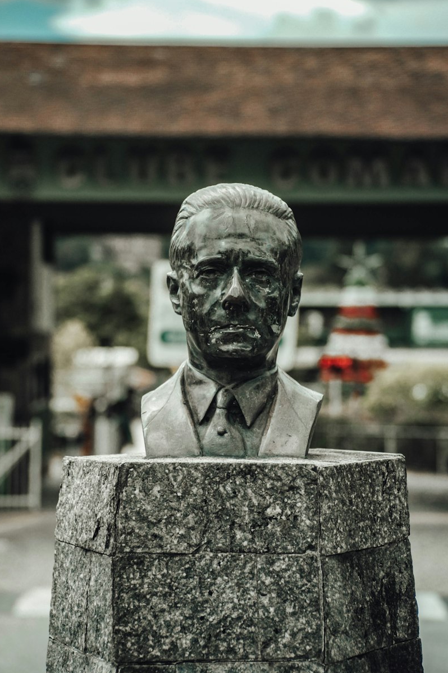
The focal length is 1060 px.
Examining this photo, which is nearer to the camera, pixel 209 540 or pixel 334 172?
pixel 209 540

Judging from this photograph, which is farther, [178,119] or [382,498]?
[178,119]

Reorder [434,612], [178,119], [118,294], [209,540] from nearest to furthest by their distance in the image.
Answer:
[209,540], [434,612], [178,119], [118,294]

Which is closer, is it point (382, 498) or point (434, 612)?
point (382, 498)

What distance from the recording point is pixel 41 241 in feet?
64.3

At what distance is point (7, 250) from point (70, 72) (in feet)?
12.4

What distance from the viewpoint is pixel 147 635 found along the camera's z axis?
358 centimetres

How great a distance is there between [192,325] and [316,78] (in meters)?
12.6

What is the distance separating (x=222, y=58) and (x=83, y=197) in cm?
342

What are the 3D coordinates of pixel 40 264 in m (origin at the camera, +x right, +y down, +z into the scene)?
(-3.42, -1.34, 19.71)

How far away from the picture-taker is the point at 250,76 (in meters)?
15.8

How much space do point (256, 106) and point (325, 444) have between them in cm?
1036

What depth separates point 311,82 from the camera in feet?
51.4

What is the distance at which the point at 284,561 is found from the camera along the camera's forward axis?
11.8ft

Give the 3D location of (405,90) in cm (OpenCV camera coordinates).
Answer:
(267, -363, 1550)

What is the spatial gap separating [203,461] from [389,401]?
27532 mm

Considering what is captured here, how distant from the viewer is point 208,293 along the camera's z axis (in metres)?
3.90

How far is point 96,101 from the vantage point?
14.9 metres

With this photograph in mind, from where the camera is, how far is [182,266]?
398cm

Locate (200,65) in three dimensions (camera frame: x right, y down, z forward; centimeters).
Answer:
(-36, -419, 1627)

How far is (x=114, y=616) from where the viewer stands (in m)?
3.58

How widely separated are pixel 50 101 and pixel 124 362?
13368 mm

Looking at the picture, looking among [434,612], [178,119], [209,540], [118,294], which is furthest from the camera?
[118,294]
